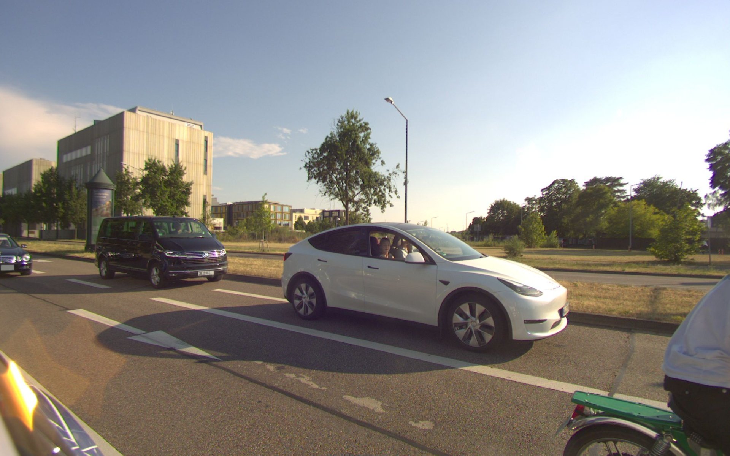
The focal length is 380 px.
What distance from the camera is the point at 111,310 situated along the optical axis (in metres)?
7.21

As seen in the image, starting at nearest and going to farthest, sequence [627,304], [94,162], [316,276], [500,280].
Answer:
[500,280] < [316,276] < [627,304] < [94,162]

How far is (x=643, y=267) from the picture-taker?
65.8ft

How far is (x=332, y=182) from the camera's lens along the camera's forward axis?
101ft

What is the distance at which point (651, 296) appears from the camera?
804cm

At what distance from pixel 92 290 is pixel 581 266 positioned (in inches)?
860

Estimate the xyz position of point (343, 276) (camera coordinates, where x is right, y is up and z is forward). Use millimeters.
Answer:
(-237, -735, 5825)

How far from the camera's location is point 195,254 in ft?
32.9

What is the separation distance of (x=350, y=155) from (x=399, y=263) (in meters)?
22.9

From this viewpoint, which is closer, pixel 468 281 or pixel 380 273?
pixel 468 281

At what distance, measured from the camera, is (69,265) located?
17.6 metres

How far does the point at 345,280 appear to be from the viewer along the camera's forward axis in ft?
19.0

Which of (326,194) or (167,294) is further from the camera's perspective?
(326,194)

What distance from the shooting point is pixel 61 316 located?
6.80 meters

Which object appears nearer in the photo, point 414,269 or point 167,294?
point 414,269

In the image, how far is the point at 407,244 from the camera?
660 cm

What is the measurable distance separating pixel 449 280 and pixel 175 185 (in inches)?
1926

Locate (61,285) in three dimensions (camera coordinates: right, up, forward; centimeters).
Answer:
(-843, -163, 1073)

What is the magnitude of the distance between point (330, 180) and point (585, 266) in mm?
18990

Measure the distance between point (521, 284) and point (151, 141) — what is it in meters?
83.4

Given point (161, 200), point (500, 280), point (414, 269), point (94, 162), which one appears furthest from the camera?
point (94, 162)

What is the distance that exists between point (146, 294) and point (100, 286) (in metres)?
2.43

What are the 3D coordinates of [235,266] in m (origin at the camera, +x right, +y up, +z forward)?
(-4.85, -1.51, 14.86)
